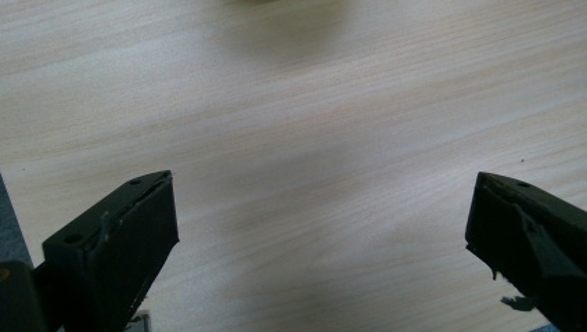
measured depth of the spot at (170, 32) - 0.13 m.
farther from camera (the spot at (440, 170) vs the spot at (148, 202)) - The spot at (440, 170).
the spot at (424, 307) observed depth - 0.15 m.
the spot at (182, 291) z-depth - 0.14 m.
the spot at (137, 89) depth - 0.13 m.
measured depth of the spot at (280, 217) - 0.14 m.
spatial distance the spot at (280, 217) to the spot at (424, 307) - 0.09 m.
